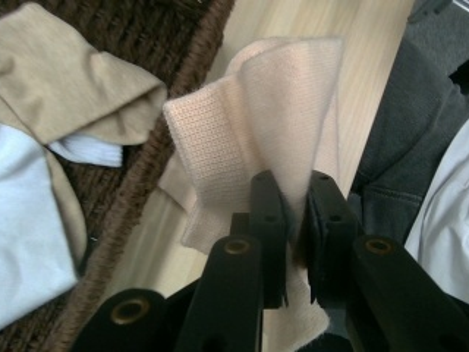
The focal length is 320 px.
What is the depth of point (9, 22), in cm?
20.0
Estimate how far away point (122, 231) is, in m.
0.142
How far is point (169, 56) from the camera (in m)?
0.246
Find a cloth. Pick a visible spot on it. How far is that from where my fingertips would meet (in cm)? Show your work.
Where the fingertips would meet: pixel (286, 197), depth ≈ 11.4 cm
Cloth: pixel (9, 255), depth ≈ 19.8 cm
Ahead = object depth - fingertip depth = 19.8 - 11.4 = 8.4 cm
Right of the fingertips ≈ -16.7 cm
Down from the fingertips ≈ 4.3 cm
Distance = √(ahead² + right² + down²) = √(8.4² + (-16.7)² + 4.3²) = 19.2 cm
